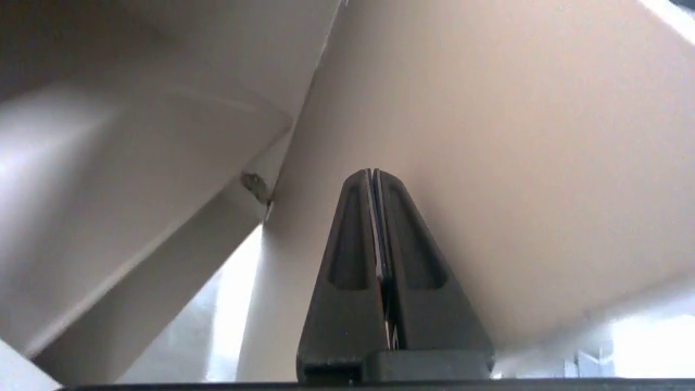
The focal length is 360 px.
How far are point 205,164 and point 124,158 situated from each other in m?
0.081

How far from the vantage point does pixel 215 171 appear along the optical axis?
1.356 ft

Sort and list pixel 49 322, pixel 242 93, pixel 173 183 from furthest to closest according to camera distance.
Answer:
pixel 242 93 → pixel 173 183 → pixel 49 322

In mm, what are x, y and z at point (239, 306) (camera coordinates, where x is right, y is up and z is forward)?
(-221, -224, 735)

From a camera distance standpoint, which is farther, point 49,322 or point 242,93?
point 242,93

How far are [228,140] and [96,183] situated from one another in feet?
0.496

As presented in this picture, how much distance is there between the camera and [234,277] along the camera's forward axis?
0.754m

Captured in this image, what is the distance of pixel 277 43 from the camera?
1.408 feet

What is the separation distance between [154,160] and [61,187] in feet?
0.284

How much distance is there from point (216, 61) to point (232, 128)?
10.5 cm

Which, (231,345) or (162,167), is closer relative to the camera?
(162,167)

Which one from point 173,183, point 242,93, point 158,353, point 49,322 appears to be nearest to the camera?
point 49,322

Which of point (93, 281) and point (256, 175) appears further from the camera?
point (256, 175)

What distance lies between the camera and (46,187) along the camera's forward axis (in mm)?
318

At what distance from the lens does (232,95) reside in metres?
0.482

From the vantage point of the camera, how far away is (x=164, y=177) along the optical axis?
378 mm

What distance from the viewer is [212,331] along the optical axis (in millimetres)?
693

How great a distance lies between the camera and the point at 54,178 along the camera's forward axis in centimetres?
32.6

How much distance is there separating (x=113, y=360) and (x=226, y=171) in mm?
323

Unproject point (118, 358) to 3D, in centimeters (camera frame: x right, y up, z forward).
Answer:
(-31.8, -22.4, 49.1)

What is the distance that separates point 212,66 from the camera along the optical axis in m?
0.487

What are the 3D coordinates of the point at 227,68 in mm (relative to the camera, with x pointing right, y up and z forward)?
(-161, 178, 482)

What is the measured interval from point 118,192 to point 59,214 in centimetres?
5.1
